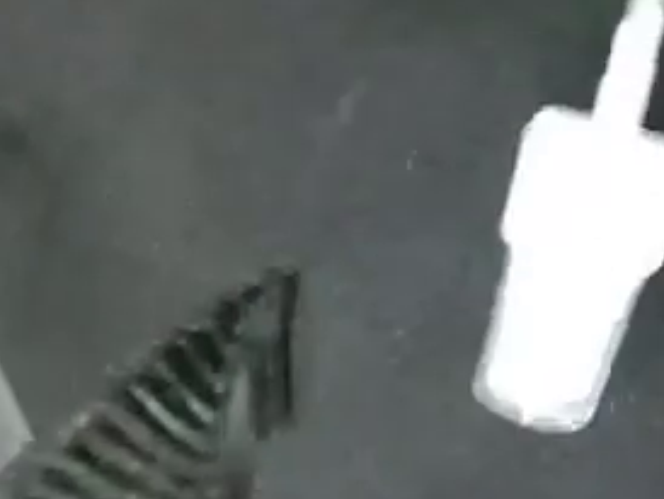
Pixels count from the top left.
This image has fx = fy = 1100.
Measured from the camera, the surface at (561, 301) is 15.7 centimeters away.
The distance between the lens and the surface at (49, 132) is 17.0 centimeters.
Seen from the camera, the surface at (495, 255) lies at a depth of 16.2 centimeters.
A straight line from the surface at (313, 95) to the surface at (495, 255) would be 3.6 centimeters long.
